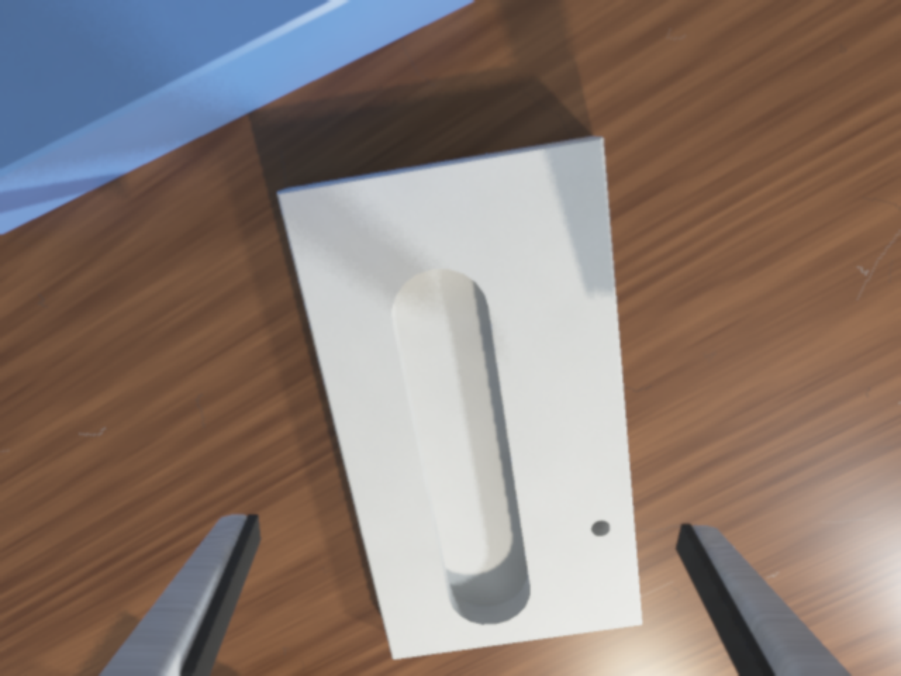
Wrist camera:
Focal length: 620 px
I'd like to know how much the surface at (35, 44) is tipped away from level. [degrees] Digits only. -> 0
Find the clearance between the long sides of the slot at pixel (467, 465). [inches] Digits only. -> 1
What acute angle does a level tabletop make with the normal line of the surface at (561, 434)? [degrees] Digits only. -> 90
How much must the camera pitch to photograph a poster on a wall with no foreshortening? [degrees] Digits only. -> 71
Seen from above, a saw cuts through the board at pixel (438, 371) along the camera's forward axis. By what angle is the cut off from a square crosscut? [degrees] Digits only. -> 81
